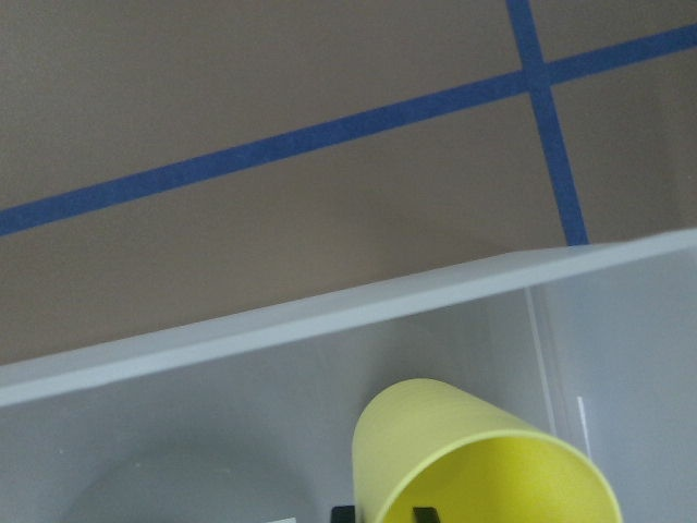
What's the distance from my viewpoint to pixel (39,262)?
Around 20.6 centimeters.
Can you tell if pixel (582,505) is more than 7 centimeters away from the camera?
Yes.
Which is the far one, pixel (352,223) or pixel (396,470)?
Pixel (352,223) is further.
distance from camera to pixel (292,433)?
It's about 22.0 centimeters away.
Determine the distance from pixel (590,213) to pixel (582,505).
About 12.2 centimeters.
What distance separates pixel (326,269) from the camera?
Roughly 21.7 centimeters.
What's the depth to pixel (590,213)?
That's 22.7 centimeters.
